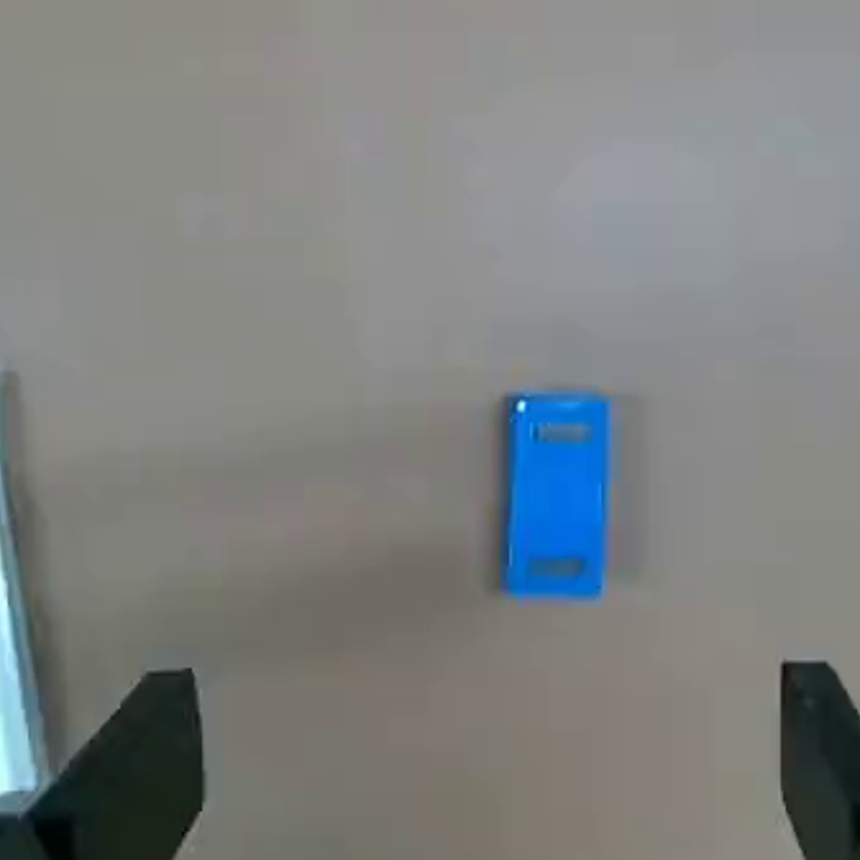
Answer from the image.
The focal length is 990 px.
* **camera range to the blue eraser at (559, 428):** 20.9 inches.
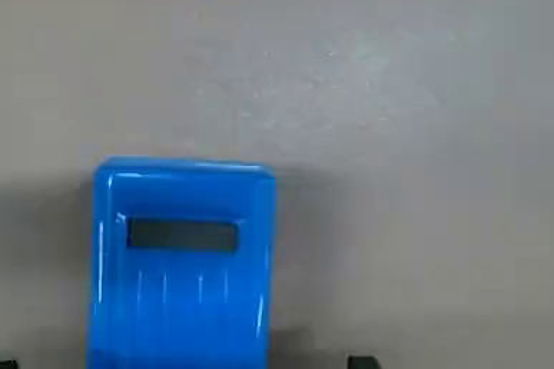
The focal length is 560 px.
* **camera range to the blue eraser at (183, 229):** 5.9 inches.
